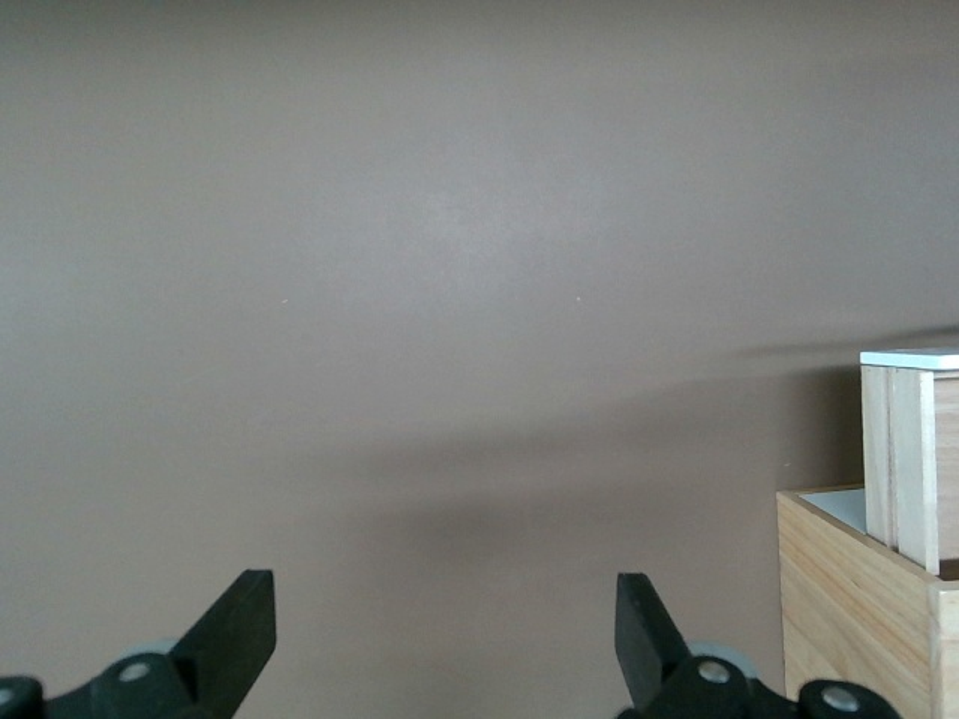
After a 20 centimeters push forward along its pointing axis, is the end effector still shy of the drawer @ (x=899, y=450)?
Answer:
Yep.
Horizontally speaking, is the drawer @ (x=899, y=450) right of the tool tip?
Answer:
Yep.
